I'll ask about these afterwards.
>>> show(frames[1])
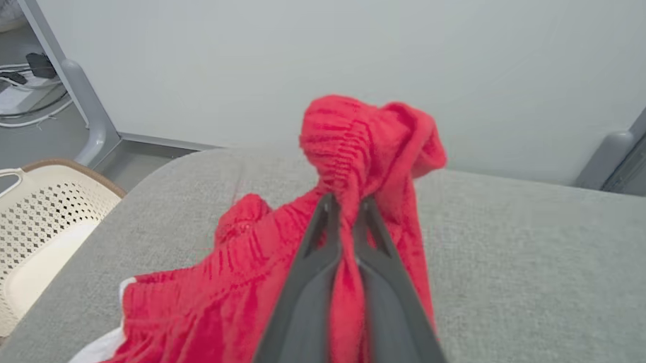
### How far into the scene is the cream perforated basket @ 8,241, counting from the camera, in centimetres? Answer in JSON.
{"answer_cm": 61.0}

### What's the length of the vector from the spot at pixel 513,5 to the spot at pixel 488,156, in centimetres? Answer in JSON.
{"answer_cm": 26.1}

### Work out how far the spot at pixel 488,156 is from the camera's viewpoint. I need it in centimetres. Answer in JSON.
{"answer_cm": 59.6}

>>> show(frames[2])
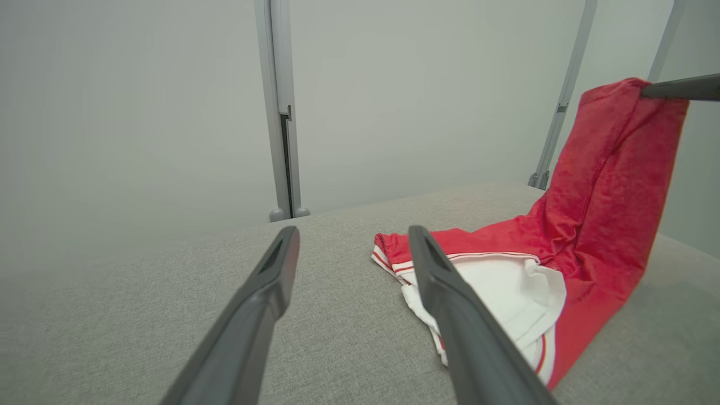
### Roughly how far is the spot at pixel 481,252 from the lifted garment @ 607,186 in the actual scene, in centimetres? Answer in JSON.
{"answer_cm": 16.0}

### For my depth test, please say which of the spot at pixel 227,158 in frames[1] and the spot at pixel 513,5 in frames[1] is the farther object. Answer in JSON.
{"answer": "spot at pixel 513,5 in frames[1]"}

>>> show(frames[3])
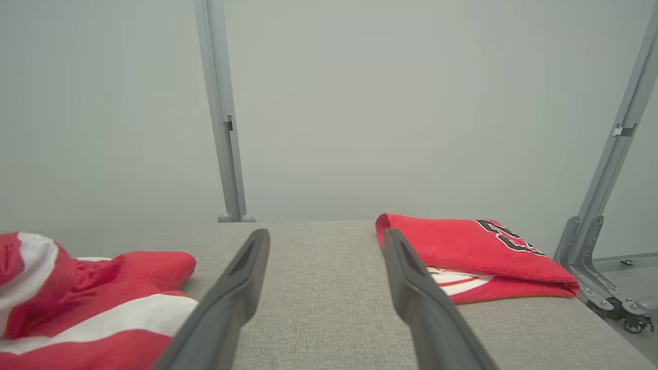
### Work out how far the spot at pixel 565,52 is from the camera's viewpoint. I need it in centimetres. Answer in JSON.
{"answer_cm": 67.8}

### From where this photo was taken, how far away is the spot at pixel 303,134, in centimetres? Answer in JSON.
{"answer_cm": 70.8}

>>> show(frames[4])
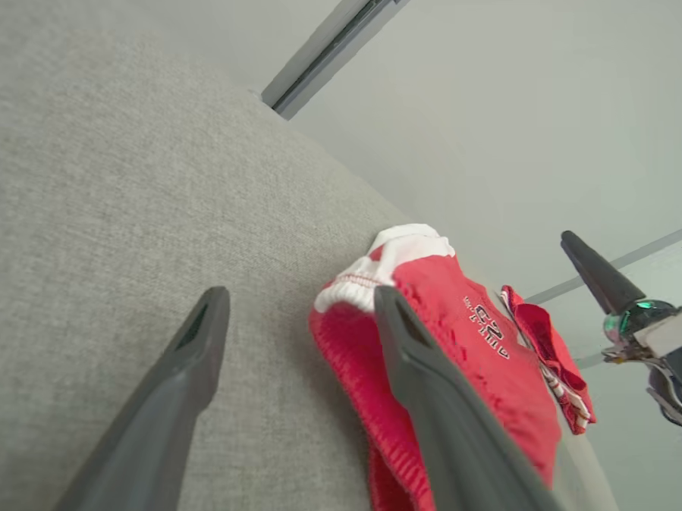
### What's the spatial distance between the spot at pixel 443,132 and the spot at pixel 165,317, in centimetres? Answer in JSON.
{"answer_cm": 67.5}

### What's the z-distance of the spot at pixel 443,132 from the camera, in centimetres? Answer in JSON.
{"answer_cm": 69.6}

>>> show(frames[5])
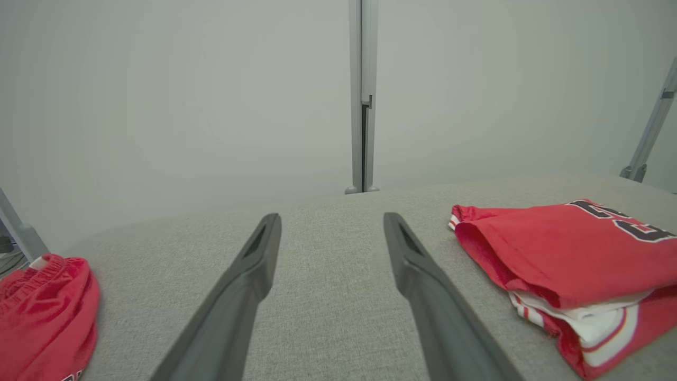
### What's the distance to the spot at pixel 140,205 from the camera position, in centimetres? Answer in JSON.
{"answer_cm": 72.9}

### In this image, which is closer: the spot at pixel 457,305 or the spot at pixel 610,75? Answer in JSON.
{"answer": "spot at pixel 457,305"}

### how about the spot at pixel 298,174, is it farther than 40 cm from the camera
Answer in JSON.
{"answer": true}

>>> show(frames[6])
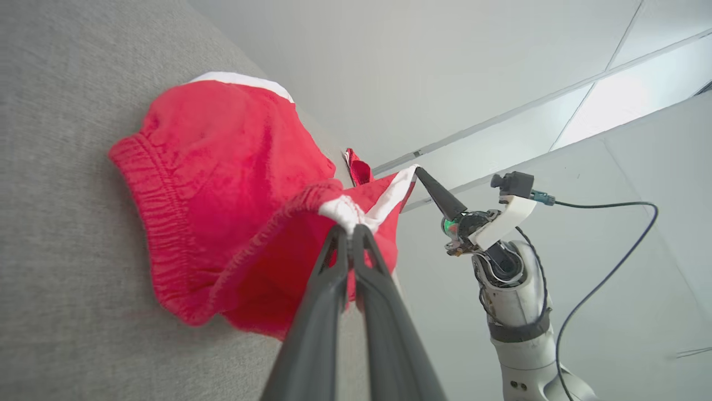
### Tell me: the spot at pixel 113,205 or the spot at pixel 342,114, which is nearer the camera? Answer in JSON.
{"answer": "spot at pixel 113,205"}

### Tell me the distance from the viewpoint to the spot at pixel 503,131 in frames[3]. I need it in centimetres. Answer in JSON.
{"answer_cm": 73.4}

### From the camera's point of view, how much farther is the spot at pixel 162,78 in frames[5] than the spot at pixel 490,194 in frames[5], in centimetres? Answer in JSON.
{"answer_cm": 16.5}

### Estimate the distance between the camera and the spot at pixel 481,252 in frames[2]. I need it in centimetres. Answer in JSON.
{"answer_cm": 32.0}

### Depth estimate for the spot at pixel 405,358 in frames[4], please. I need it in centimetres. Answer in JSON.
{"answer_cm": 8.1}

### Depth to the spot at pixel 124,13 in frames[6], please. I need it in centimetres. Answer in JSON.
{"answer_cm": 19.6}

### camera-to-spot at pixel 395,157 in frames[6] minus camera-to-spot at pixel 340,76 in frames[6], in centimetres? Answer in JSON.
{"answer_cm": 45.4}

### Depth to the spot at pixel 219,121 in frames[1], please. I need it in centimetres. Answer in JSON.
{"answer_cm": 69.7}

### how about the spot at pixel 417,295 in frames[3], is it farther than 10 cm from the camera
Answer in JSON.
{"answer": false}

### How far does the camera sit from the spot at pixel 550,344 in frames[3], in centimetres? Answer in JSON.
{"answer_cm": 23.7}

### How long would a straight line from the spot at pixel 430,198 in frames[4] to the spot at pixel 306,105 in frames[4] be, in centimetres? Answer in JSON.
{"answer_cm": 34.6}

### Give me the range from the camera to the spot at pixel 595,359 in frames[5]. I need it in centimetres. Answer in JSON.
{"answer_cm": 16.7}

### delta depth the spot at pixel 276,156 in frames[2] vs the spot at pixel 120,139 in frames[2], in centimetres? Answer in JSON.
{"answer_cm": 15.9}

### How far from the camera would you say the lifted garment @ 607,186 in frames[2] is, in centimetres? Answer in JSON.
{"answer_cm": 30.3}

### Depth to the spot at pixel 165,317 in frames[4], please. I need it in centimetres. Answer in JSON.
{"answer_cm": 11.3}

